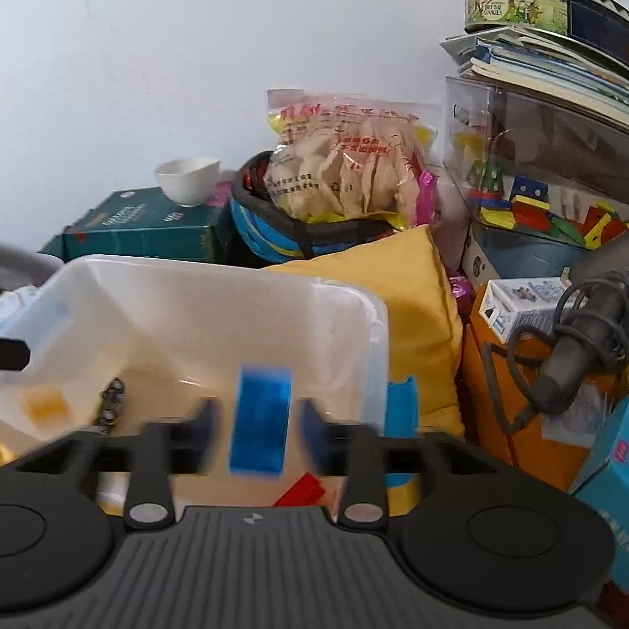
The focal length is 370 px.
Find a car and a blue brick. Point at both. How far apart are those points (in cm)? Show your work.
Car: pixel (111, 400), depth ~ 33.5 cm
Blue brick: pixel (260, 427), depth ~ 13.1 cm
Gap across the image ~ 15.4 cm
Depth gap = 33.5 - 13.1 = 20.4 cm
Distance = sqrt(gap across the image**2 + depth gap**2) = sqrt(15.4**2 + 20.4**2) = 25.6 cm
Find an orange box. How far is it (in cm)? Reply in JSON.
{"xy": [510, 394], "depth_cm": 26.3}
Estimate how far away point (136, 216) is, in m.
0.54
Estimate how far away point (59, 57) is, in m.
0.49
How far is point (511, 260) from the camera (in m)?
0.39
